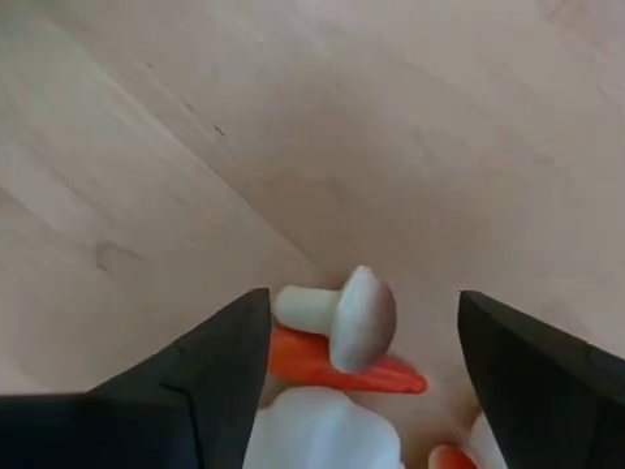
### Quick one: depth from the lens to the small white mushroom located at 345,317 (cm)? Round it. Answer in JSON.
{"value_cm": 12}

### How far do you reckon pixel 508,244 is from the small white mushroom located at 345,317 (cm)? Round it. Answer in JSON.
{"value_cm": 6}

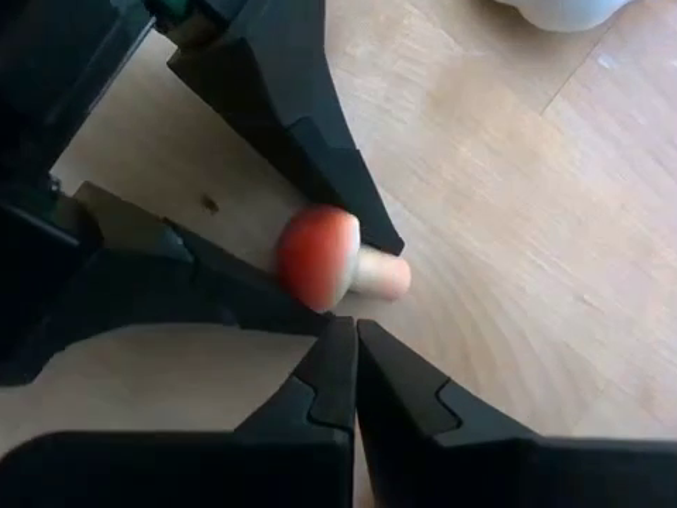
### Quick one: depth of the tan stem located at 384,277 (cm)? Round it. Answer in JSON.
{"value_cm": 12}

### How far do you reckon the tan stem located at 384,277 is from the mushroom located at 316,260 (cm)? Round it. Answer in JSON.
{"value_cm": 2}

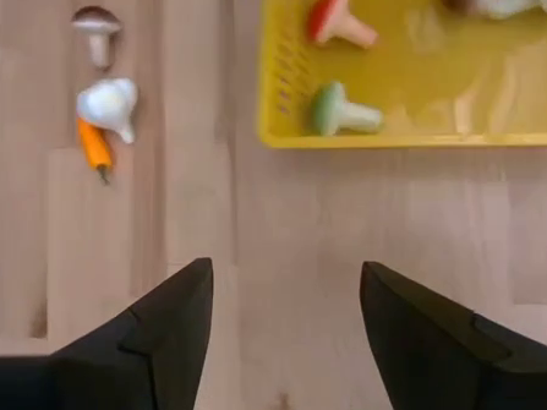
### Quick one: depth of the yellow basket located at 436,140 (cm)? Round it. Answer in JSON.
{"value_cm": 15}

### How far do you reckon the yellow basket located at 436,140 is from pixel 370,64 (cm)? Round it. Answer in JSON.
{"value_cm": 8}

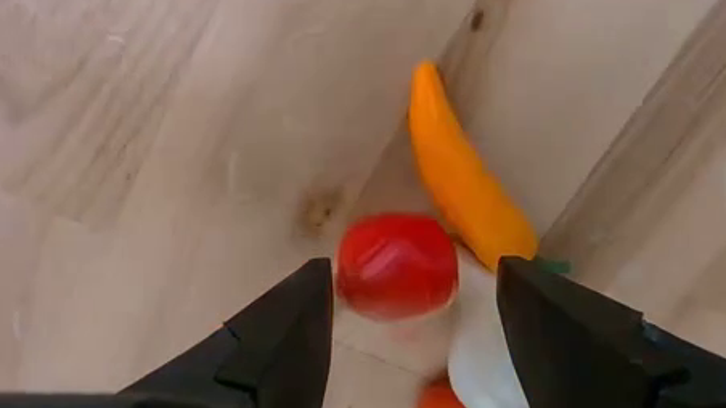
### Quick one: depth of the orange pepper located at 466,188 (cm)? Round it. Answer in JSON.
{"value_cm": 11}

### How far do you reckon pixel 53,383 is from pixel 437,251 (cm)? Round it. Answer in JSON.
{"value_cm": 11}

